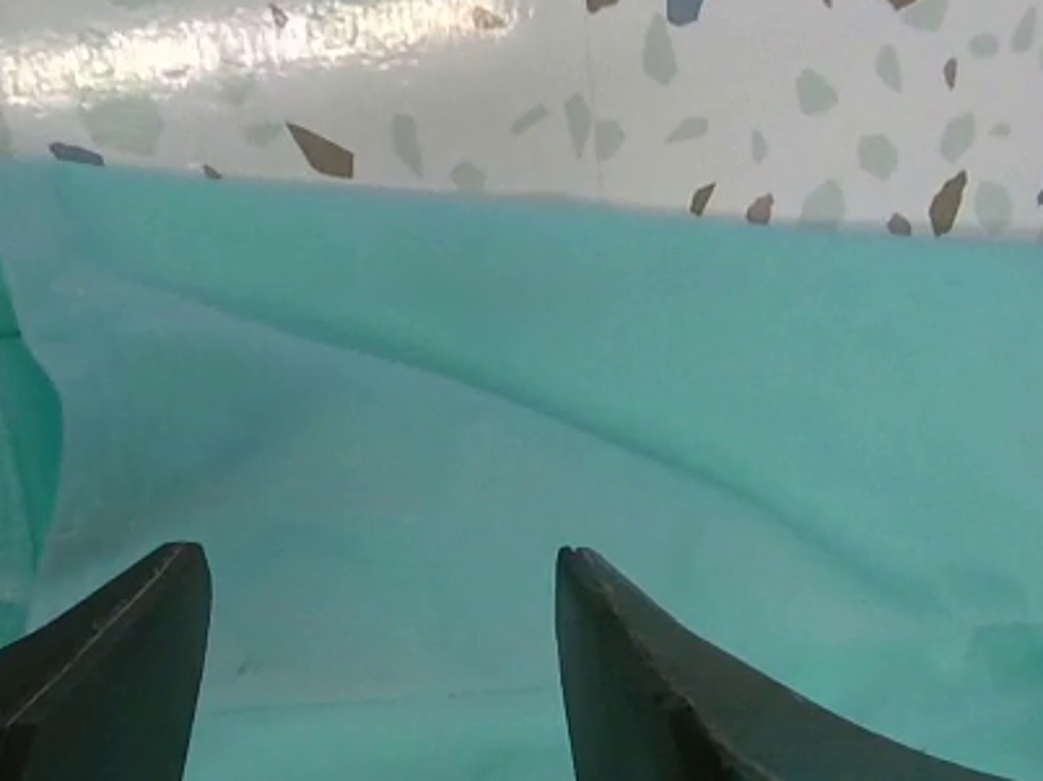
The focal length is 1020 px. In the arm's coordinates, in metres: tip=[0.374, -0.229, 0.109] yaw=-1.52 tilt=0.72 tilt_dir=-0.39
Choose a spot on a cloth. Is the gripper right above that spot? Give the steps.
Cloth: at (932, 476)
Spot straight below the gripper: (246, 422)
Error right in the picture ≈ 0.223 m
Error up in the picture ≈ -0.036 m
Picture right, in the arm's axes = (cos(yaw), sin(yaw)) = (cos(-1.52), sin(-1.52)) = (0.051, -0.999)
Picture up, in the arm's axes = (-sin(yaw), cos(yaw)) = (0.999, 0.051)
Move = error right · picture right + error up · picture up = 0.223 · (0.051, -0.999) + (-0.036) · (0.999, 0.051) = (-0.025, -0.225) m
New position = tip + move = (0.374, -0.229) + (-0.025, -0.225) = (0.349, -0.454) m
Length of the move = √((-0.025)² + (-0.225)²) = 0.226 m
Lined up (within 0.02 m)? 0.226 ≥ 0.02, so no
